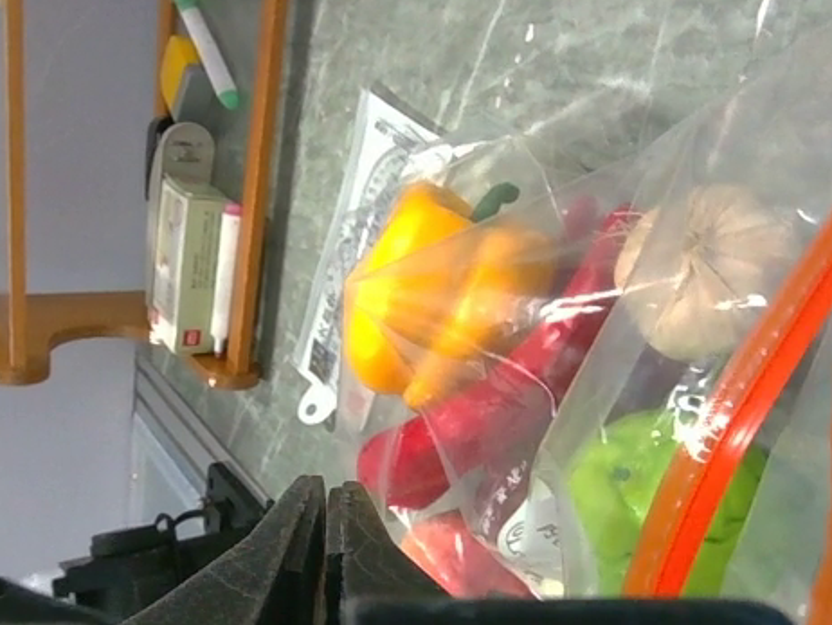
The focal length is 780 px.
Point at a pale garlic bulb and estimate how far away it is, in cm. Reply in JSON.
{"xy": [696, 298], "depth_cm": 20.9}
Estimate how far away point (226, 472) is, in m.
0.621
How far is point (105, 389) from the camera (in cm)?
76.8
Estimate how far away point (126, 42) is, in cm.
62.1
